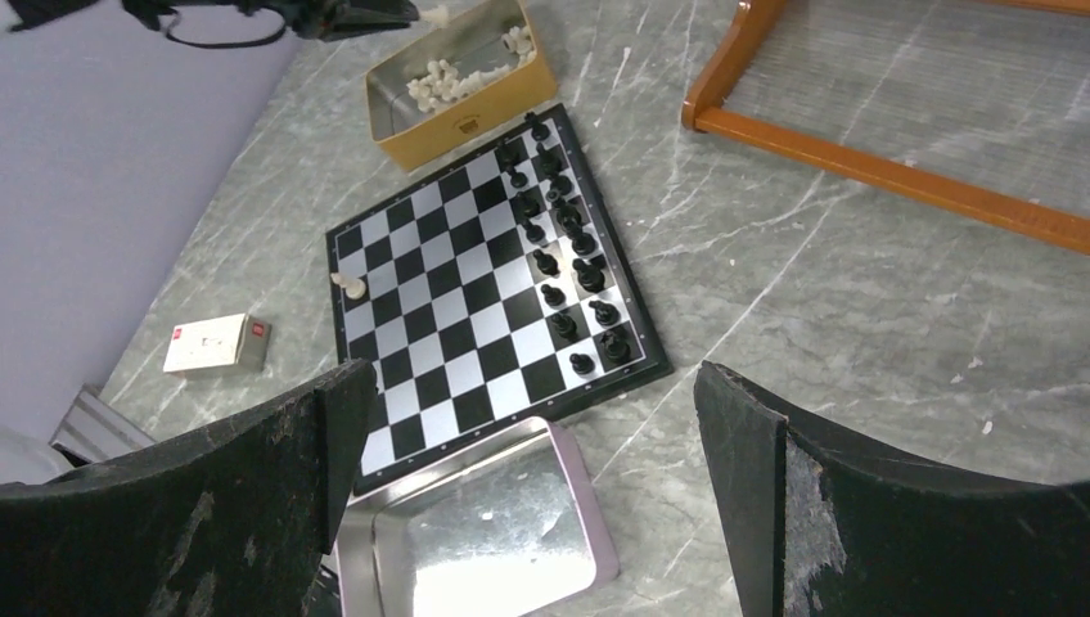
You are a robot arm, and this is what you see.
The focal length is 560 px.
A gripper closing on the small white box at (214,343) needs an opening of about 60 mm.
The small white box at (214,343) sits 570 mm from the camera.
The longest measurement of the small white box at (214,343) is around 116 mm.
